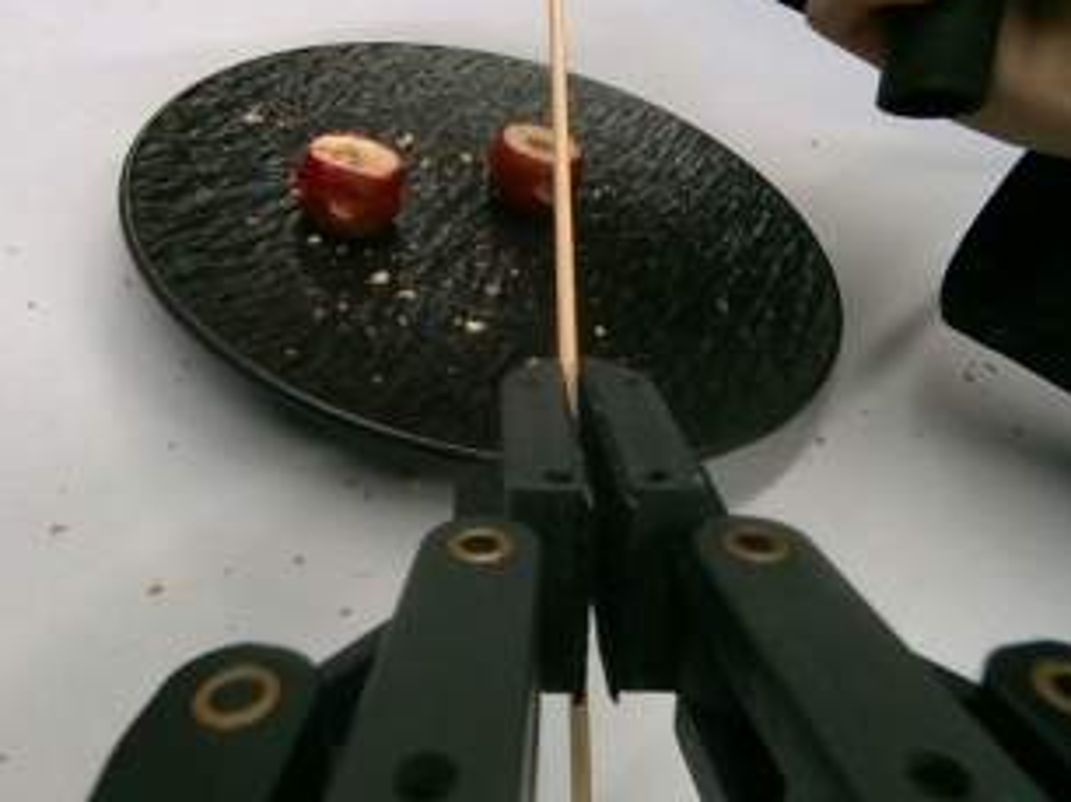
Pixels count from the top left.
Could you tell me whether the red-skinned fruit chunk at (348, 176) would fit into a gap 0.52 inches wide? no
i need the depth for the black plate 9.0 inches
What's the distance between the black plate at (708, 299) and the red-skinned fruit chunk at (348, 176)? 4.4 inches
